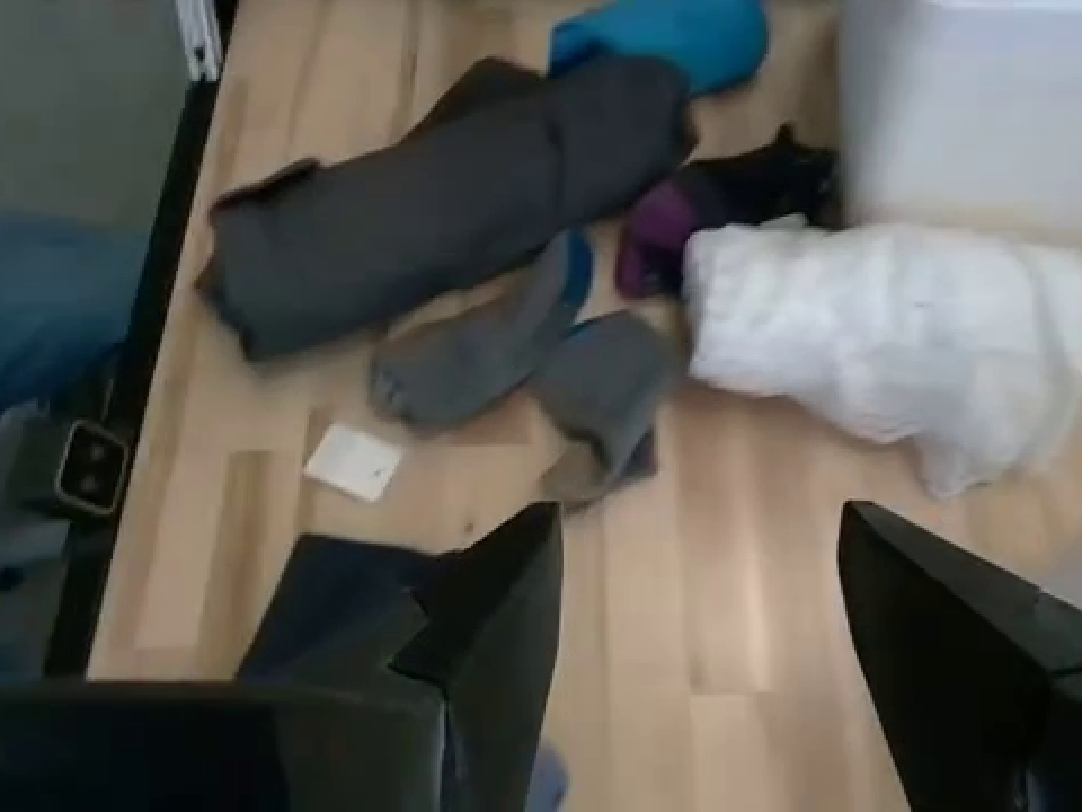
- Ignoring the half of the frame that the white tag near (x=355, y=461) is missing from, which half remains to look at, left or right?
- left
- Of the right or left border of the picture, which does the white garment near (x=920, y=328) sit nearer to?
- right
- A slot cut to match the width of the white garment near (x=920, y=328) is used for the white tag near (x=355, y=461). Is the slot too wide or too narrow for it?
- too wide
